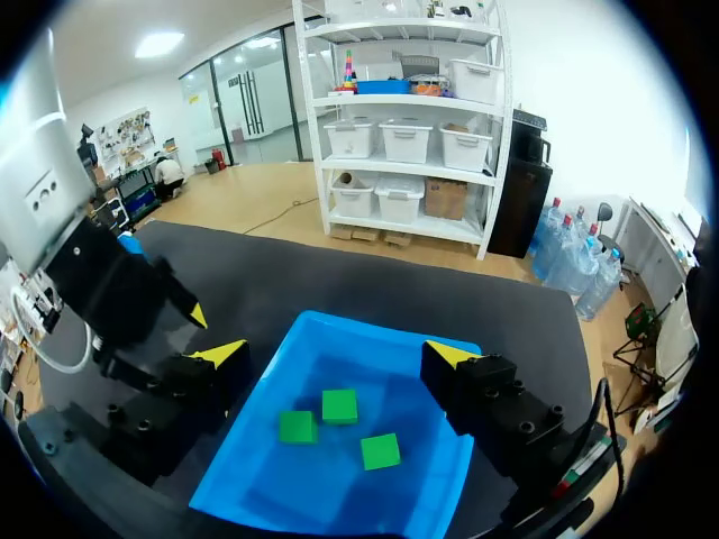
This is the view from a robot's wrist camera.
**How big is the depth gap between the surface at (x=317, y=172) and the surface at (x=173, y=376)? In centimeters, please. No need to be exact.**
That's about 139 cm.

**Is it the case that the surface at (x=335, y=344) lies farther from the camera than the green cubes at (x=298, y=427)?**
yes

**Between the surface at (x=328, y=131) and the bin at (x=371, y=328), which is at greater depth?**
The surface at (x=328, y=131) is further away.

